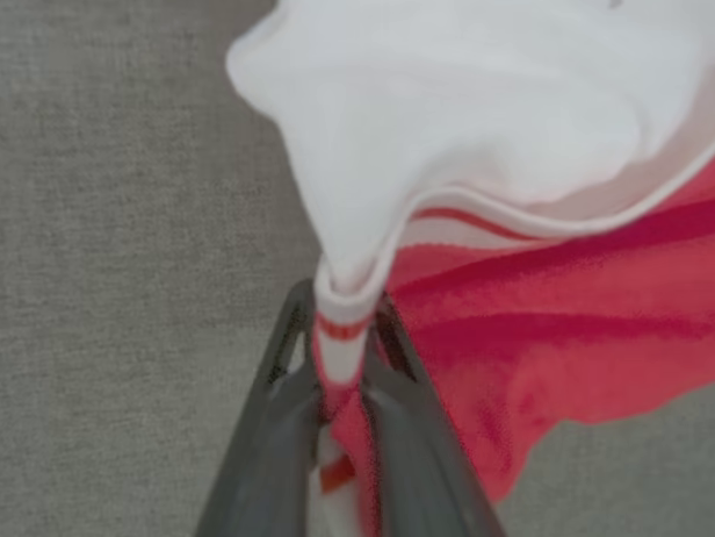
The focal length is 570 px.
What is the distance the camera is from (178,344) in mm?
149

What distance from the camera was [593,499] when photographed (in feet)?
0.635

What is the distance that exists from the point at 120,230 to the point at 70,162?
0.020m

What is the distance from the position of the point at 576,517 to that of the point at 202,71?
0.586ft

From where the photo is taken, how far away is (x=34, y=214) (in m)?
0.134

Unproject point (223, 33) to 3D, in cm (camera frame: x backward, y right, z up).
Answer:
(-12.7, -3.1, 5.4)

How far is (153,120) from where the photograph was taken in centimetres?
13.2

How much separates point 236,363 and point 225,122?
0.062 meters

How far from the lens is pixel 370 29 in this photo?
4.49 inches

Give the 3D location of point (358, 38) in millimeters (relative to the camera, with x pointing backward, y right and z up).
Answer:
(-114, 0, 47)

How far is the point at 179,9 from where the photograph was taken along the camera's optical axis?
4.89 inches

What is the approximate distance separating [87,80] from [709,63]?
5.76 inches

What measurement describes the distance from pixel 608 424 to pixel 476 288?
83 millimetres

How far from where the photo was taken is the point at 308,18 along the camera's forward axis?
114mm

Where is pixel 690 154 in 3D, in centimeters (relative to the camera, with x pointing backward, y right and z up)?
(-13.6, 8.0, 2.7)

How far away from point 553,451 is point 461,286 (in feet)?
0.263

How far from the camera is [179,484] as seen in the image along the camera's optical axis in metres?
0.160

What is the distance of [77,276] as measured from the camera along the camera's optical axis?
5.50 inches
